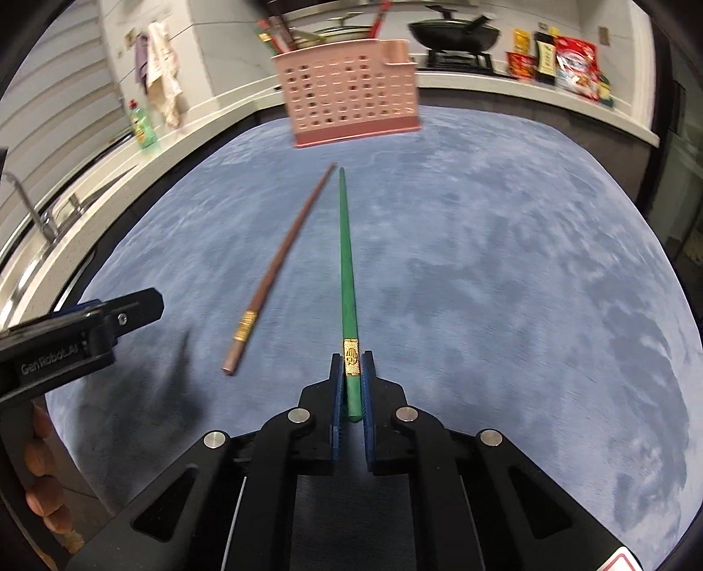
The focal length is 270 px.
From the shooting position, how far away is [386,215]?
20.2cm

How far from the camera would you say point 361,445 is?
105 mm

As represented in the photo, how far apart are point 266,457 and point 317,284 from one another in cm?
11.8

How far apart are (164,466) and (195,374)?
0.202ft

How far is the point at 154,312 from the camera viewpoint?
0.123 m

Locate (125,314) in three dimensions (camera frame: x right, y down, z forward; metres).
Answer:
(-0.112, 0.009, 0.099)

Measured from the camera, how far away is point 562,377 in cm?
10.4

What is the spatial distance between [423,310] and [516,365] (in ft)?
0.192

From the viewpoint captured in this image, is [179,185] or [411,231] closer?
[411,231]

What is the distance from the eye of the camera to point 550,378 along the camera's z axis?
0.106m

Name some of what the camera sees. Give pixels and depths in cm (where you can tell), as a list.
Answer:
- brown chopstick (276, 264): 17.9 cm
- pink utensil holder (347, 99): 28.9 cm
- green chopstick (346, 264): 17.1 cm
- counter (527, 90)

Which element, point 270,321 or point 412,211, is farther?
point 412,211

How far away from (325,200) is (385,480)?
212 mm

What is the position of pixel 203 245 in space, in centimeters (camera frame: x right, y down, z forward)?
(-13.6, -4.5, 21.7)

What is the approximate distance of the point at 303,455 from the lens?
0.214 feet

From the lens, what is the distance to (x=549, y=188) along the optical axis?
0.206m

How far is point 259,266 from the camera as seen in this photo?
186mm

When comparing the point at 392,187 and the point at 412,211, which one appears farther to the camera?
the point at 392,187
